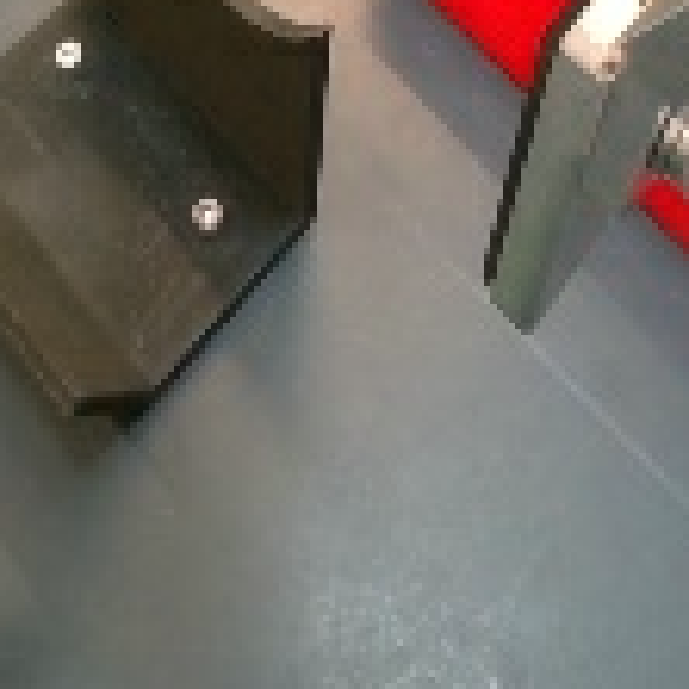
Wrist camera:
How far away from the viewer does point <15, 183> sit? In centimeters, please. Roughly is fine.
33 cm
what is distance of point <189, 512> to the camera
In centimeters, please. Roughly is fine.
30 cm
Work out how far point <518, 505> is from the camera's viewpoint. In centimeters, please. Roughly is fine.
31 cm
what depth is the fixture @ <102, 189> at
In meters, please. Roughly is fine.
0.33 m
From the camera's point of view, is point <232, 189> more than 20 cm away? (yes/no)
Yes
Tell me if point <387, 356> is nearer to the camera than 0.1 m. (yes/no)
No
